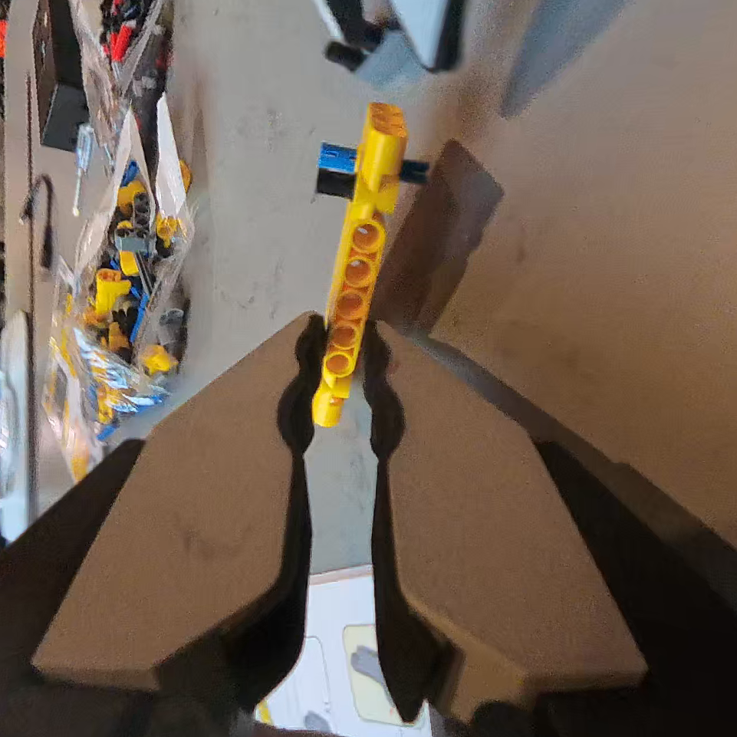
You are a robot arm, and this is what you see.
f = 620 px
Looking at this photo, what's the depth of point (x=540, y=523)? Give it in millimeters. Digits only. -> 82
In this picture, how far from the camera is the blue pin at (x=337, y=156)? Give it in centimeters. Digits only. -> 12.8
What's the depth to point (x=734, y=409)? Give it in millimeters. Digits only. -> 94
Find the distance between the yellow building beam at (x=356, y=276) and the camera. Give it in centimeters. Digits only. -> 13.3
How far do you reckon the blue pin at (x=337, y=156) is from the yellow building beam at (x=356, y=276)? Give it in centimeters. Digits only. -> 2.5
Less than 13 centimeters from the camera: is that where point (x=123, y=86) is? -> Nope
